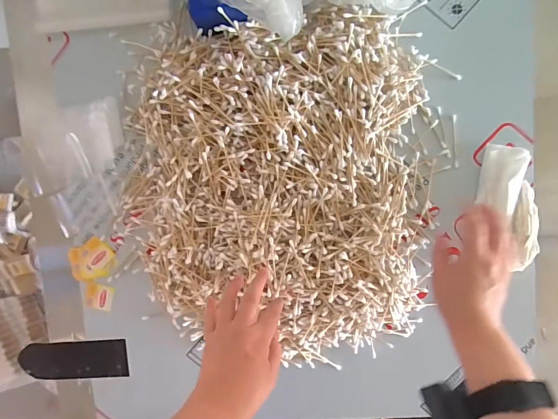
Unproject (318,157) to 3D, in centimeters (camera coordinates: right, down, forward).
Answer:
(5.4, -6.9, 47.4)

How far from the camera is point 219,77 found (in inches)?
18.52

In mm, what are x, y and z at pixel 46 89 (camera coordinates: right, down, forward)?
(-340, -176, 528)

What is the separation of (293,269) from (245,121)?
0.208 m

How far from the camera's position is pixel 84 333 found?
552mm

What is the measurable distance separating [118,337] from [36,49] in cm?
43.7

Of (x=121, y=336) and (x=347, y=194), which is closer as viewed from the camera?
(x=347, y=194)

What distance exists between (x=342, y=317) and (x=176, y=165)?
0.310 meters

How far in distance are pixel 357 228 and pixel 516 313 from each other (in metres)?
0.269

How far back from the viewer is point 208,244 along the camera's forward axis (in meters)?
0.499

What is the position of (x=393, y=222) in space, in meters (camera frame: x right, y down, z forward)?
(0.155, 0.018, 0.473)

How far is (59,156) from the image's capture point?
53.1 centimetres

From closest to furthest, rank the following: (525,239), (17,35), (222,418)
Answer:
(222,418) < (525,239) < (17,35)

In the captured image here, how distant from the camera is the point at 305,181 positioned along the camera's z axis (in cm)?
47.4

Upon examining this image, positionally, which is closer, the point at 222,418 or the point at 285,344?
the point at 222,418

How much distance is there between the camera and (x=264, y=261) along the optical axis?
18.13 inches

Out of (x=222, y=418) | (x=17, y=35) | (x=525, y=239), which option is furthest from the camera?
(x=17, y=35)

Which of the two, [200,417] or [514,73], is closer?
[200,417]

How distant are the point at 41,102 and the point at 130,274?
11.17 inches

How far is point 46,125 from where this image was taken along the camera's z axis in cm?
52.7

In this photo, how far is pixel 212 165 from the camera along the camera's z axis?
48.7cm

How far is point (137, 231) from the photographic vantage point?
0.535 metres

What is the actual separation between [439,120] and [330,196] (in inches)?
7.26
